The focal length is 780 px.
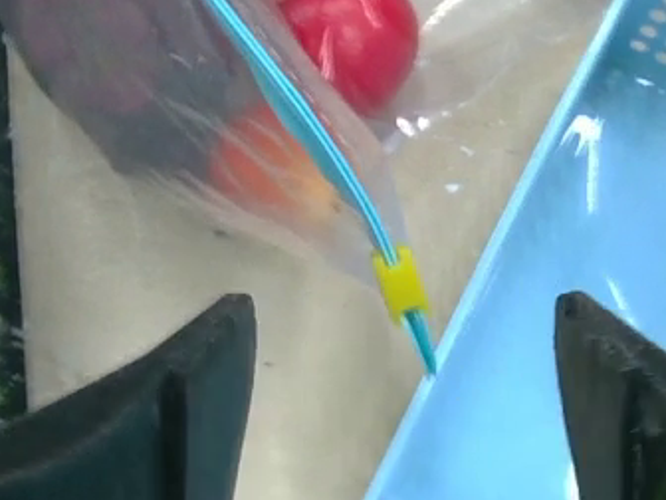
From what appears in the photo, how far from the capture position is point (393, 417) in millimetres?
393

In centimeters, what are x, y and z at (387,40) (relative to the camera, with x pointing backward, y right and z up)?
(-35.7, 2.5, 9.7)

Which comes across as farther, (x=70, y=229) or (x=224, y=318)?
(x=70, y=229)

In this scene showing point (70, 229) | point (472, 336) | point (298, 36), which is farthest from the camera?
point (70, 229)

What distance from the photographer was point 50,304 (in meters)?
0.418

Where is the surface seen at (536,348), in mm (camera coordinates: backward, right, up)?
(-389, 103, -50)

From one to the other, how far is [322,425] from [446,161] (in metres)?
0.150

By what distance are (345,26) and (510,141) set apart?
0.115 metres

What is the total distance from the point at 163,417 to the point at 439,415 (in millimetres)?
309

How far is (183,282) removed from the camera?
1.357ft

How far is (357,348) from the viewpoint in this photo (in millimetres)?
400

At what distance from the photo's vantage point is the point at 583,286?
15.44 inches

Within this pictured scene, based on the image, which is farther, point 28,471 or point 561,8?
point 561,8

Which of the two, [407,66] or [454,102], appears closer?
[407,66]

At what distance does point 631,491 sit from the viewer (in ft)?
0.303

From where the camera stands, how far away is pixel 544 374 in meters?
0.387

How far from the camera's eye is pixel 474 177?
40.9cm

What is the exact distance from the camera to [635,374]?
0.318 ft

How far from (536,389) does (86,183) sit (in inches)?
10.20

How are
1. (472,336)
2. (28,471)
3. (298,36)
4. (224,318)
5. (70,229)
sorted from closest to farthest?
(28,471), (224,318), (298,36), (472,336), (70,229)

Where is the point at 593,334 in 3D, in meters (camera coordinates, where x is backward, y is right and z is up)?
(-0.115, 0.039, -0.013)

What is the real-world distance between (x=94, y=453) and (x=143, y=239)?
1.151ft

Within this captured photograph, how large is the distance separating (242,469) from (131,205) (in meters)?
0.148
